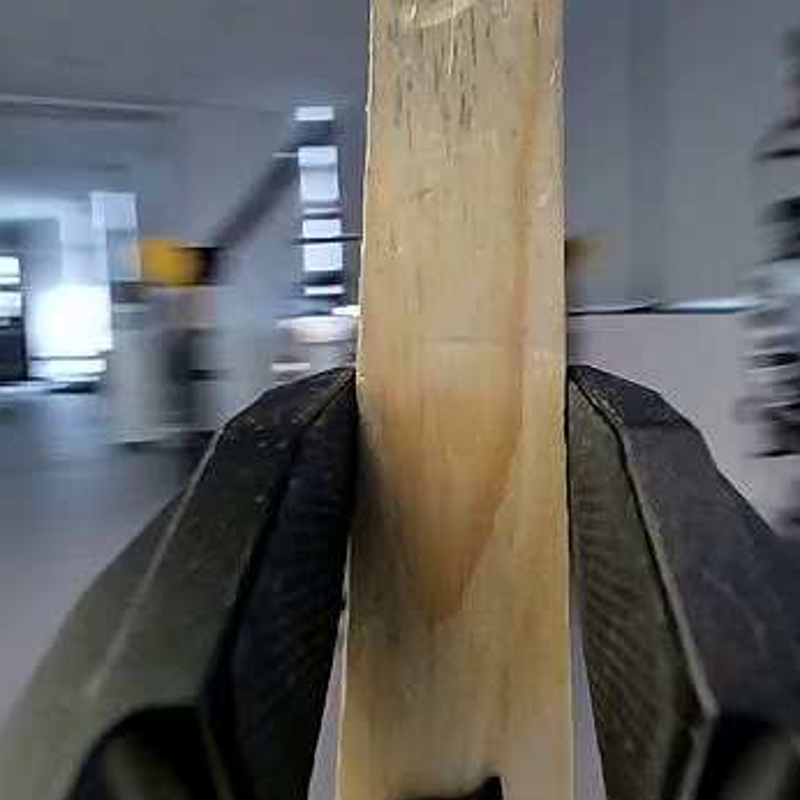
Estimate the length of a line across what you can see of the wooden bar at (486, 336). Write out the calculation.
Real size ≈ 2.7 cm
Edges: (361, 336), (563, 336)
Size in pixels = 563 - 361 = 202 px
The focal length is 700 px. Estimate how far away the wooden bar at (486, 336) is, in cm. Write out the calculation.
Distance = focal length × real size / size in pixels = 700 × 2.7 / 202 = 9.4 cm
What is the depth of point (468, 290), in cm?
9.6
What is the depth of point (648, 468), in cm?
7.0
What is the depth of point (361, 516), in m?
0.088
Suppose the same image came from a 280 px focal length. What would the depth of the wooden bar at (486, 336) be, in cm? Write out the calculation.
Distance = focal length × real size / size in pixels = 280 × 2.7 / 202 = 3.7 cm
